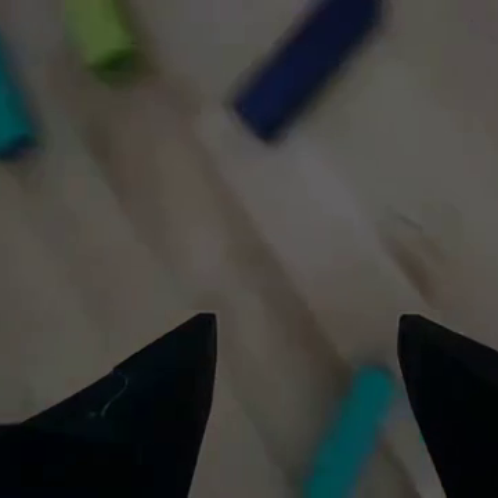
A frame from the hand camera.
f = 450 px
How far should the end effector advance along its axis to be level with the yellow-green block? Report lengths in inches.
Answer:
5.2 in.
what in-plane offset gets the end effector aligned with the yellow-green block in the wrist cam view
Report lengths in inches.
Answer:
Left 3.5 in, up 2.9 in.
